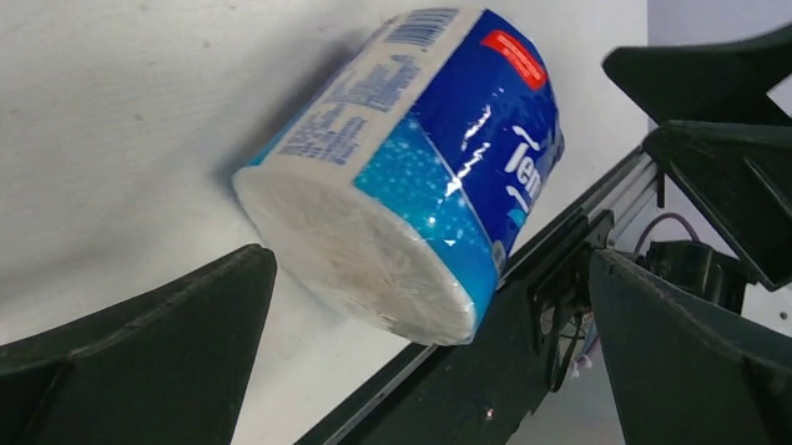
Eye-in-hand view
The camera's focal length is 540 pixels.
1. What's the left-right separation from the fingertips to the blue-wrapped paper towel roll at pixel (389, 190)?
left 0.6 in
